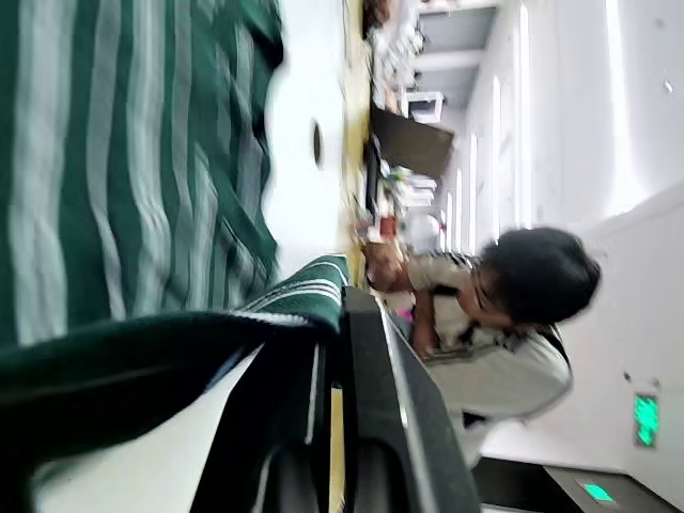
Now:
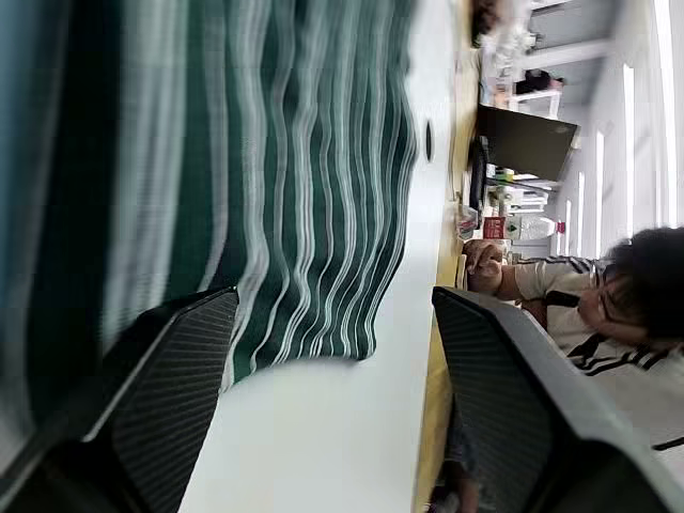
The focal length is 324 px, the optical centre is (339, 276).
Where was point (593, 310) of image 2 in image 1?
[470, 300]
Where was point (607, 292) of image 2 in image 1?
[480, 285]
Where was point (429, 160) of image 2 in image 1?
[317, 164]
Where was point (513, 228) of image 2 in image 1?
[404, 226]
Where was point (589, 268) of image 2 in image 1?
[466, 263]
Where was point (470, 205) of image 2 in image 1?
[366, 207]
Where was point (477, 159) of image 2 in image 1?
[371, 160]
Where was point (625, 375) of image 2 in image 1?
[497, 356]
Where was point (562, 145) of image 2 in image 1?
[444, 150]
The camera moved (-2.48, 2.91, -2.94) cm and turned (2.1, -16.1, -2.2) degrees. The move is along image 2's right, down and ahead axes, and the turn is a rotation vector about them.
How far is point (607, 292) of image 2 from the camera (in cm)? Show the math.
Same point in image 1: (480, 285)
Lens distortion: small
Without the rotation = (480, 285) rotated by (-2.1, 16.1, 2.2) degrees = (607, 308)
Parallax in y = 308 − 292 = 16 px
Pixels from centre = 308 − 276 = 32 px
Depth = (focal length × move down − pixels from centre × move ahead) ÷ parallax = (324 × 2.91 − 32 × (-2.94)) ÷ 16 = (942.84 − (-94.08)) ÷ 16 = 1036.92 ÷ 16 = 64.8 cm
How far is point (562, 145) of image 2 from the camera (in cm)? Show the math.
Same point in image 1: (444, 150)
Lens distortion: small
Without the rotation = (444, 150) rotated by (-2.1, 16.1, 2.2) degrees = (561, 152)
Parallax in y = 152 − 145 = 7 px, too small to triangulate
Depth ≈ 83.1 cm
